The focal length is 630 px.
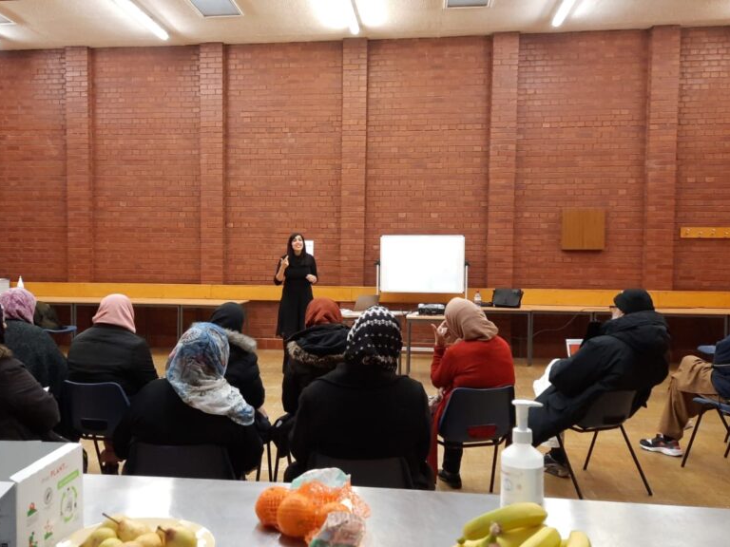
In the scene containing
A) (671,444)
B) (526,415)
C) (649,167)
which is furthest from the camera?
(649,167)

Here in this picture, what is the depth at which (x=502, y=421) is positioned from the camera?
327 centimetres

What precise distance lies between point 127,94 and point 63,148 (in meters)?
1.17

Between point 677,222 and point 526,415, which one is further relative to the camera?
point 677,222

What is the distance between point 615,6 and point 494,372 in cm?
557

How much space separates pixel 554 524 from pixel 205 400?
4.40ft

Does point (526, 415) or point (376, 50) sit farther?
point (376, 50)

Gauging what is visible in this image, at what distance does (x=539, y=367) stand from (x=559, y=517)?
6.47 m

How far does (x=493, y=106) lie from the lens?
7980 millimetres

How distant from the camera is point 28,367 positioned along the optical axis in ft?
10.6

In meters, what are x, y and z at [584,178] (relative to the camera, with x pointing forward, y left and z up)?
(8.10, -2.74, 1.20)

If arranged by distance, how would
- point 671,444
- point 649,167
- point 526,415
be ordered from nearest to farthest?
point 526,415, point 671,444, point 649,167

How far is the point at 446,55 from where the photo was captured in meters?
8.10

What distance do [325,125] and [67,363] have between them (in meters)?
5.66

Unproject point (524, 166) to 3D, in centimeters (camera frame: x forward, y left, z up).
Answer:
(813, -201, 136)

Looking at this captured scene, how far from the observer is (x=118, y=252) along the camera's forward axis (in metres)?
8.50

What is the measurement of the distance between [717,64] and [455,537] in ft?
27.1

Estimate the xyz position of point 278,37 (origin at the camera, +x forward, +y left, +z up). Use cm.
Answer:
(802, 112, 302)

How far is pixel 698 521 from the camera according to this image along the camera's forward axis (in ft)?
4.69

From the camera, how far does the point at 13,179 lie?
27.8ft

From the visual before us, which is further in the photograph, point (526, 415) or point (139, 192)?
point (139, 192)

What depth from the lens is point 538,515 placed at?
1.08 meters

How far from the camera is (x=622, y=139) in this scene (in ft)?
26.4
